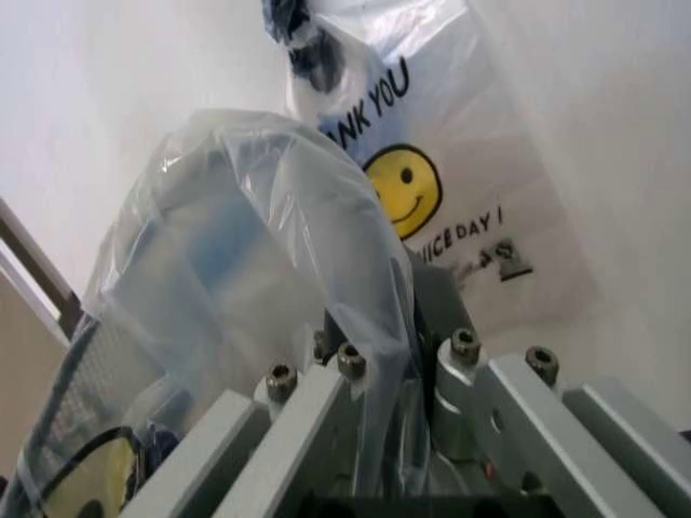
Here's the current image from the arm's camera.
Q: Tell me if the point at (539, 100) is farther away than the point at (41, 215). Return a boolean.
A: False
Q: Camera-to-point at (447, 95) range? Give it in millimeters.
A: 336 millimetres
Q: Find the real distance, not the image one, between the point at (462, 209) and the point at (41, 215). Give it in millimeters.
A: 876 millimetres
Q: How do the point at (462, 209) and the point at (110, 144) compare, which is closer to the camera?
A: The point at (462, 209)
